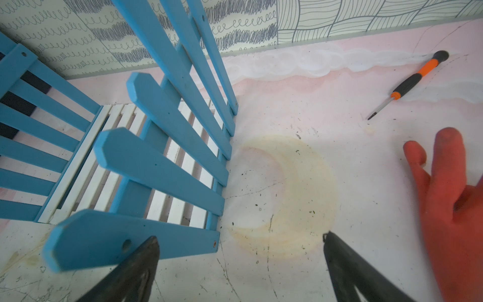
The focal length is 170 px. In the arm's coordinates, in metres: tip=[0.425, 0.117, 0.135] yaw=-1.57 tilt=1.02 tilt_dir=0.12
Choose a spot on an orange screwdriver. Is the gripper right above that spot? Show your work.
Orange screwdriver: at (403, 87)
Spot straight below the gripper: (260, 252)
Error right in the picture ≈ 0.205 m
Error up in the picture ≈ 0.178 m
Picture right, in the arm's axes = (cos(yaw), sin(yaw)) = (cos(-1.57), sin(-1.57)) = (0.001, -1.000)
Picture up, in the arm's axes = (-sin(yaw), cos(yaw)) = (1.000, 0.001)
Move = error right × picture right + error up × picture up = 0.205 × (0.001, -1.000) + 0.178 × (1.000, 0.001) = (0.178, -0.205) m
Goal = tip + move = (0.425, 0.117) + (0.178, -0.205) = (0.603, -0.088) m
Distance to move = √(0.178² + (-0.205)²) = 0.271 m
Lined up (within 0.02 m)? 0.271 ≥ 0.02, so no
